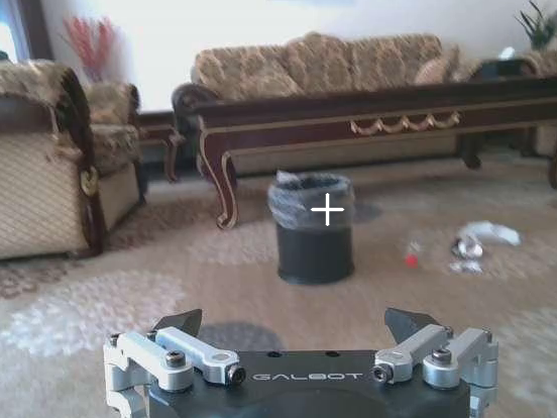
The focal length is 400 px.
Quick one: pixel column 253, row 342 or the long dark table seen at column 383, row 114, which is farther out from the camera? the long dark table seen at column 383, row 114
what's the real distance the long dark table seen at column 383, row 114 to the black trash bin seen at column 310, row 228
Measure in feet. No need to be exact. 3 feet
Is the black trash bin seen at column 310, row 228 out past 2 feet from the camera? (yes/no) yes
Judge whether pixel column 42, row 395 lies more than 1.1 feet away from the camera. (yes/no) yes
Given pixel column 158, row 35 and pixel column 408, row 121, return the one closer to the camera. pixel column 408, row 121
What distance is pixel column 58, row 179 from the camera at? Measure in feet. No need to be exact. 4 feet
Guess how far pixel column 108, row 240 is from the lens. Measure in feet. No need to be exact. 5 feet
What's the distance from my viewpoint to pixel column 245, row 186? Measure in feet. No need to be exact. 8 feet
